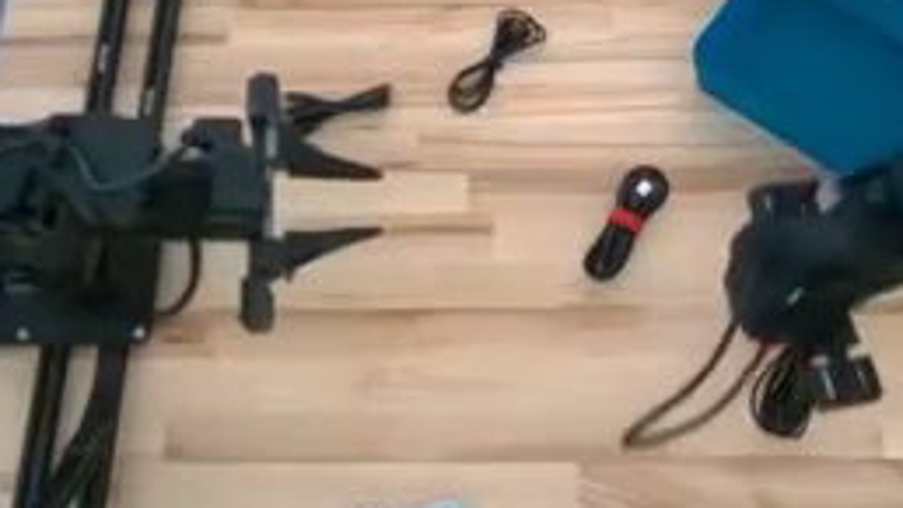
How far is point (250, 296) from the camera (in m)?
0.755
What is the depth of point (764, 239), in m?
0.738
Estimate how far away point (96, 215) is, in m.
0.720
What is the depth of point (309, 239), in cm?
78.9
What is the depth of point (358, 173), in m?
0.820
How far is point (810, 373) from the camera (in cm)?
82.7
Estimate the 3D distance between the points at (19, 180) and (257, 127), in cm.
16.0
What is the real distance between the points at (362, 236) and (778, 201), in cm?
32.4
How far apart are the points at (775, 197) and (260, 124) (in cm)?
39.8
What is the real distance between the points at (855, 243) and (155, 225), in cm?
47.4
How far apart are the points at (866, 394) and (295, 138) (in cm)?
45.6
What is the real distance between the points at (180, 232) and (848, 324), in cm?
49.9
